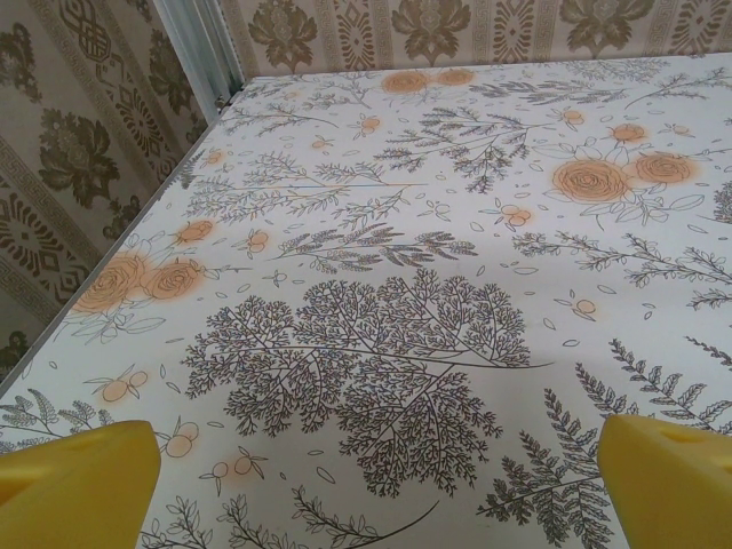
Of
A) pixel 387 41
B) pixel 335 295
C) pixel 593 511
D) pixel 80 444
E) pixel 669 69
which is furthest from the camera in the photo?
pixel 387 41

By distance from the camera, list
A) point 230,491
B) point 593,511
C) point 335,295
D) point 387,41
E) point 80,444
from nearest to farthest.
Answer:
point 80,444, point 593,511, point 230,491, point 335,295, point 387,41

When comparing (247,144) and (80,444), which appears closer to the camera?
(80,444)

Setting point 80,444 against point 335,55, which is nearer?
point 80,444

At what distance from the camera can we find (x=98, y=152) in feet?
1.121

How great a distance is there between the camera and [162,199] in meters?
0.302

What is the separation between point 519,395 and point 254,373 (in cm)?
11.3

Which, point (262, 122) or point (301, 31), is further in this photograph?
point (301, 31)

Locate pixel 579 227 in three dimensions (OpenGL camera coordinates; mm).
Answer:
(109, 25, -230)

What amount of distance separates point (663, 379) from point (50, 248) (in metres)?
0.368

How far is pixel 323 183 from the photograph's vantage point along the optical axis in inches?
11.33

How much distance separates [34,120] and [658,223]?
0.383 metres

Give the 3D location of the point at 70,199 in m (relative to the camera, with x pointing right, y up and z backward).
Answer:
(-0.218, 0.055, -0.321)

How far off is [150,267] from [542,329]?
0.214m

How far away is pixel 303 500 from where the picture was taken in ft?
0.523

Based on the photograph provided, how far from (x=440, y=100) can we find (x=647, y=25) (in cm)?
18.8

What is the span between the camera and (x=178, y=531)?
158mm

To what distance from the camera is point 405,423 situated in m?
0.173

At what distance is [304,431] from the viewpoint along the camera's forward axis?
6.96 inches

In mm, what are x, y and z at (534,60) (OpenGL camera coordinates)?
(148, 194, -398)

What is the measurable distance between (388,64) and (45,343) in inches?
14.35

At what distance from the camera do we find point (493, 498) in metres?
0.151

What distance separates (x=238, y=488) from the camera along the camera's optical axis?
0.165 metres
